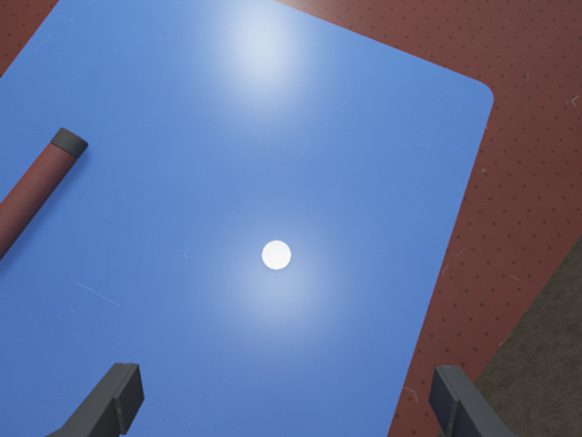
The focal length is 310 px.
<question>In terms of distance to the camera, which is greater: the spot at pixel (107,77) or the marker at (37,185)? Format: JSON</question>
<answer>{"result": "spot at pixel (107,77)"}</answer>
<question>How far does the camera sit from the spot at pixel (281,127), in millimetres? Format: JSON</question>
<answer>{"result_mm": 239}</answer>
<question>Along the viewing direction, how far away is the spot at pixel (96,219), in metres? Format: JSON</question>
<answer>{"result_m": 0.218}</answer>
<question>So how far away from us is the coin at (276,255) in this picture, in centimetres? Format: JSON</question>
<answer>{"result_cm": 21.5}</answer>
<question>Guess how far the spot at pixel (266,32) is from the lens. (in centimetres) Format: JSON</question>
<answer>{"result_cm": 25.7}</answer>
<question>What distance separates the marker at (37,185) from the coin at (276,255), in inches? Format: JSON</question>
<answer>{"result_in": 6.4}</answer>
